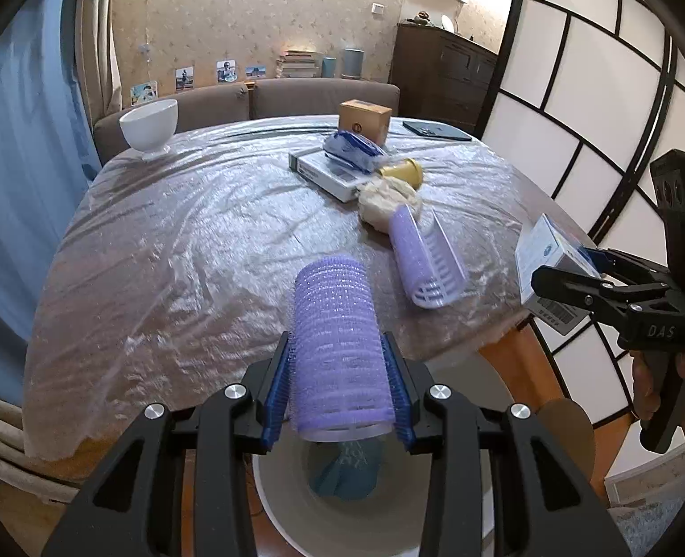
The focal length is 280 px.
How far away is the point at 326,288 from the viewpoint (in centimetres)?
12.4

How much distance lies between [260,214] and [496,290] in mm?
187

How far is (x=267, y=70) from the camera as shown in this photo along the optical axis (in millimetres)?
1233

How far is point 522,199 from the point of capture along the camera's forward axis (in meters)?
0.295

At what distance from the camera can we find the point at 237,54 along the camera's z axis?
1093mm

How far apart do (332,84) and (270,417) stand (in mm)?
1637

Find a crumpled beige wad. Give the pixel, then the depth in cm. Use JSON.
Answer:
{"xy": [390, 199], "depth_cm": 19.9}

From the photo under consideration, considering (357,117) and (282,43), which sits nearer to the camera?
(357,117)

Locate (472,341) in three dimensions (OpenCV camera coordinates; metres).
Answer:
(0.082, 0.039, 0.156)

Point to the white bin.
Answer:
(339, 521)

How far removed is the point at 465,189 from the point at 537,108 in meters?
0.884

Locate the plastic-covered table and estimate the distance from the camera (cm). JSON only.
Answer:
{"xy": [183, 234], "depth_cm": 17.8}

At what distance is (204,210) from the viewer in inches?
7.79

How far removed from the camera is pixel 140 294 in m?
0.140

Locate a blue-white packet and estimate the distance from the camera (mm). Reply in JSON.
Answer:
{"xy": [352, 150], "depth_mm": 230}

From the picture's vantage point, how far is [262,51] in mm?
1142

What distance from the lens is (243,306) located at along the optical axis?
0.147 m

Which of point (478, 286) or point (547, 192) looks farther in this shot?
point (547, 192)

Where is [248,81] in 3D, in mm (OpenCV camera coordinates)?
(-531, -1127, 1206)

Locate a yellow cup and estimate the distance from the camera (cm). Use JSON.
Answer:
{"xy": [406, 172], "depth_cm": 22.8}

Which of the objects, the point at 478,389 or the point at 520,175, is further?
the point at 520,175

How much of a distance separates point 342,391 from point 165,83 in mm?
1730
